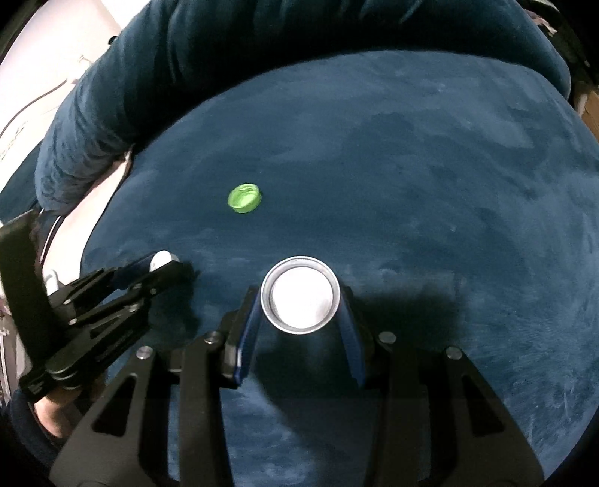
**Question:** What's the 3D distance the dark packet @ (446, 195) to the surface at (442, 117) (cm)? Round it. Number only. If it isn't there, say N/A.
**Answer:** N/A

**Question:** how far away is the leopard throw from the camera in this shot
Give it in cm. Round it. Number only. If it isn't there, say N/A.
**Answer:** N/A

**Question:** Does the photo show a silver-rimmed round lid? True or false?
**Answer:** true

**Question:** Where in the image can you see the green cap? If it isn't there, say N/A.
**Answer:** (244, 197)

**Question:** distance the surface at (249, 142) and the surface at (378, 320)
Give it in cm. Round it. Number only.
**Answer:** 25

